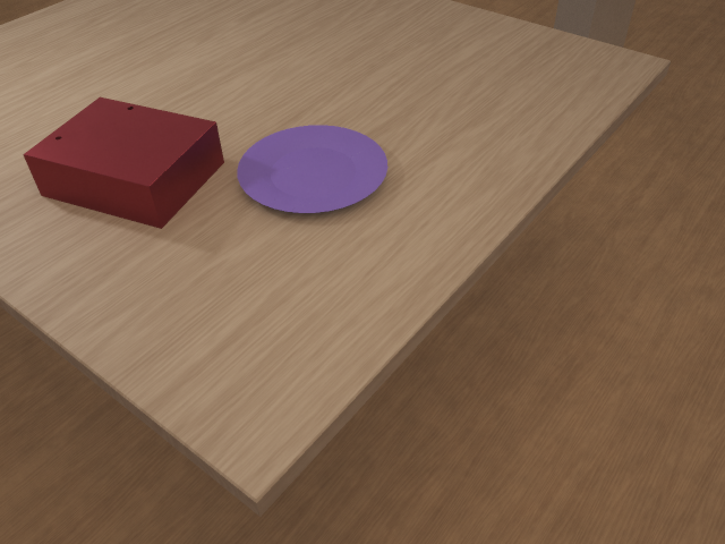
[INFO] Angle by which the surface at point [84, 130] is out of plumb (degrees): 90
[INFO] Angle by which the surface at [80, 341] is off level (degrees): 0
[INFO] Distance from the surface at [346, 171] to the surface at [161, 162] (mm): 249
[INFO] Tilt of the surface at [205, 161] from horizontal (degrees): 90
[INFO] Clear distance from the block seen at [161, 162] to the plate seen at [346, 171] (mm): 29
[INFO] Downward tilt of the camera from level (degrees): 44
